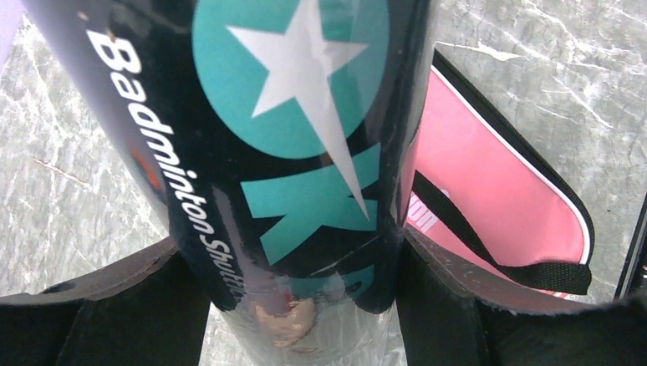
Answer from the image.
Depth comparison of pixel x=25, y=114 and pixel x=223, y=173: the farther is pixel x=25, y=114.
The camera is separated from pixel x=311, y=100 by 2.4 in.
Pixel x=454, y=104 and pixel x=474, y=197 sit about 2.8 in from each other.
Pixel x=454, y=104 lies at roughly 10.7 in from the camera.
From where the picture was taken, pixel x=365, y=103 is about 2.6 in away.
